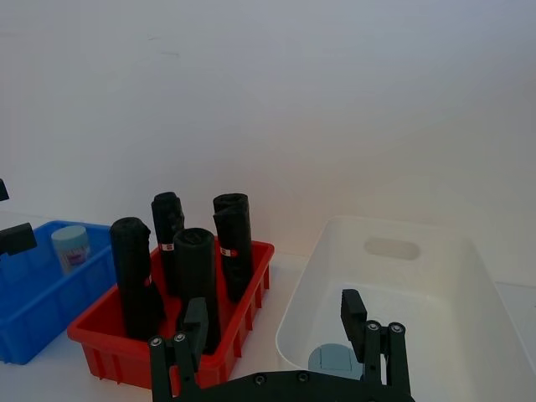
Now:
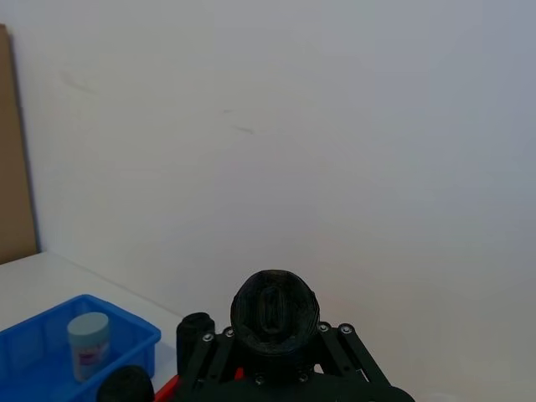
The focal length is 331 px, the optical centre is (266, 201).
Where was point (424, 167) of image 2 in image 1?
[309, 61]
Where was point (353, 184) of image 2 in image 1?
[263, 83]
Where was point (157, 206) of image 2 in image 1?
[102, 137]
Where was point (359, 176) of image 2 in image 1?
[266, 76]
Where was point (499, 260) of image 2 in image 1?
[364, 119]
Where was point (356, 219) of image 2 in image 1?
[269, 110]
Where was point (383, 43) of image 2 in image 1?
out of view
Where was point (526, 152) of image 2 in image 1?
[368, 39]
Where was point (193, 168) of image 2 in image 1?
[131, 95]
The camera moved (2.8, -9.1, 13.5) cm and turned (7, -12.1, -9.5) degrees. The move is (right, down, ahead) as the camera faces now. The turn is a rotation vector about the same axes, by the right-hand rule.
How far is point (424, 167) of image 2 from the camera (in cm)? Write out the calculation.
Match in image 1: (309, 61)
Lens distortion: small
Without the rotation = (309, 61) rotated by (-7, 12.1, 9.5) degrees = (400, 115)
Shift in y = 115 - 167 = -52 px
Pixels from centre = 115 - 201 = -86 px
Depth = (focal length × move down - pixels from centre × move ahead) / shift = (331 × (-9.1) - (-86) × 13.5) / (-52) = (-3012.1 - (-1161)) / (-52) = -1851.1 / (-52) = 35.6 cm
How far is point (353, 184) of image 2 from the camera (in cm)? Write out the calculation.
Match in image 1: (263, 83)
Lens distortion: small
Without the rotation = (263, 83) rotated by (-7, 12.1, 9.5) degrees = (349, 131)
Shift in y = 131 - 184 = -53 px
Pixels from centre = 131 - 201 = -70 px
Depth = (focal length × move down - pixels from centre × move ahead) / shift = (331 × (-9.1) - (-70) × 13.5) / (-53) = (-3012.1 - (-945)) / (-53) = -2067.1 / (-53) = 39.0 cm
